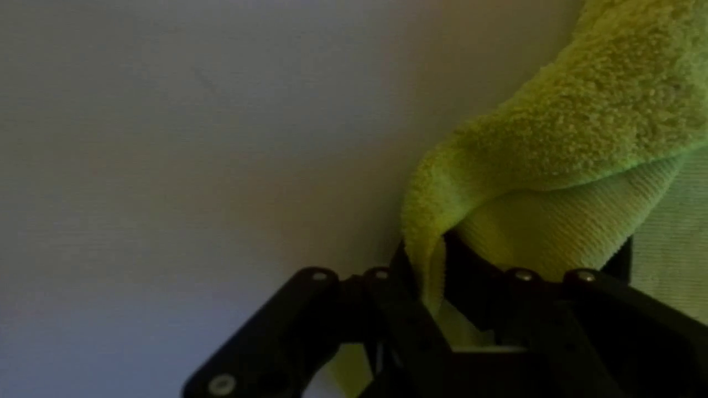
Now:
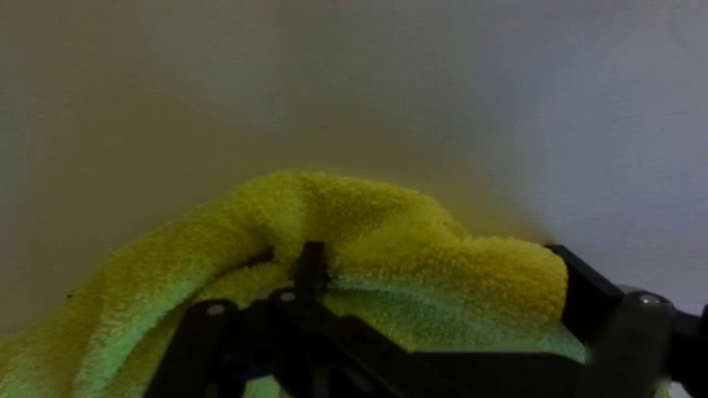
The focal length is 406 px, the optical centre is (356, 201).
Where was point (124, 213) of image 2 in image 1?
[285, 188]
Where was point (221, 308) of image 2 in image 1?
on the gripper
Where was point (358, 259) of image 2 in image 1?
[584, 131]
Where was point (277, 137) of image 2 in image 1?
[441, 45]
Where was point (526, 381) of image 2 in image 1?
on the gripper
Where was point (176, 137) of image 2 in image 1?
[328, 82]
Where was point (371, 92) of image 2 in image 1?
out of view
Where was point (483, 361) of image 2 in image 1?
on the gripper
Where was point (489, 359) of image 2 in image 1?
on the gripper
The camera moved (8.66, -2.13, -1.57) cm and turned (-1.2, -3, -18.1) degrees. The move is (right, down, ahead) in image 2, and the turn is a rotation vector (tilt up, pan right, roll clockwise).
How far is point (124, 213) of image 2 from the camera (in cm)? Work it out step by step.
In image 1: (285, 188)
Lens distortion: small
With the camera's turn undone = (285, 188) rotated by (1.2, 3, 18.1) degrees = (315, 162)
Disparity in x = 315 − 124 = 191 px
Pixels from centre = 315 − 356 = -41 px
Depth = (focal length × move right − pixels from centre × move ahead) ÷ disparity = (406 × 8.66 − (-41) × (-1.57)) ÷ 191 = (3515.96 − 64.37) ÷ 191 = 3451.59 ÷ 191 = 18.1 cm
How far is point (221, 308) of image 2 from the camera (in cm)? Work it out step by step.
In image 1: it moves with the camera, so can't triangulate
Estimated depth ≈ 10.9 cm
